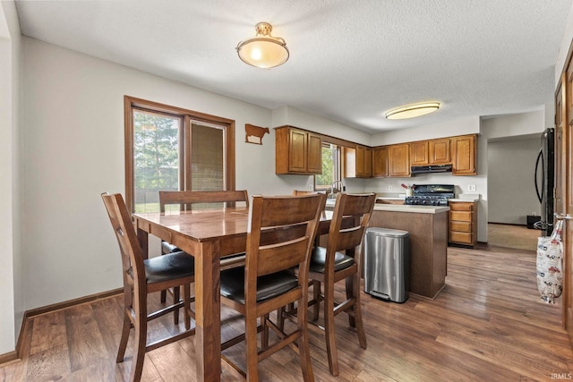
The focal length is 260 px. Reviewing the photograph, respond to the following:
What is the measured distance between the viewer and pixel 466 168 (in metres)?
4.70

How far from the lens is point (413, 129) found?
17.8 feet

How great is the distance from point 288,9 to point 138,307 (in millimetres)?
2088

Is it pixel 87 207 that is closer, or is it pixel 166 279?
pixel 166 279

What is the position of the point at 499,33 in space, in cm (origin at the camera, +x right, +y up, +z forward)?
(173, 128, 209)

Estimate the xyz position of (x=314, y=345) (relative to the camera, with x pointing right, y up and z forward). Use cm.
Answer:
(19, -104, 172)

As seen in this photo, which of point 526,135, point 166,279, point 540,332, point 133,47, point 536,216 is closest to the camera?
point 166,279

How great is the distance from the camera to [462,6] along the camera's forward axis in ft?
5.86

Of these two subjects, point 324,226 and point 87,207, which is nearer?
point 324,226

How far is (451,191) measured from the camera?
16.6 ft

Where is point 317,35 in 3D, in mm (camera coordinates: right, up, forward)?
(256, 1290, 2123)

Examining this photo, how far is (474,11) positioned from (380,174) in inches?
169

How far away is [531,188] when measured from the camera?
253 inches

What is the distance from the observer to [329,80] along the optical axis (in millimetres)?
3035

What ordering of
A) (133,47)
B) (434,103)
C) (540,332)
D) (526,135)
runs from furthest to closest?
(526,135)
(434,103)
(133,47)
(540,332)

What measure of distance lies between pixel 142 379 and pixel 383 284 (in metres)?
1.98

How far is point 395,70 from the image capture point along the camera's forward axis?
276 centimetres

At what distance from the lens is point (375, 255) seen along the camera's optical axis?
8.05 feet

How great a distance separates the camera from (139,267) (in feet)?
4.15

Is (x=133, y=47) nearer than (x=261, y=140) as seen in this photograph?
Yes

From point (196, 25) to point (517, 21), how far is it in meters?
2.45

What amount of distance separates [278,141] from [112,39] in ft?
7.98

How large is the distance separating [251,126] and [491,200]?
6.94 metres
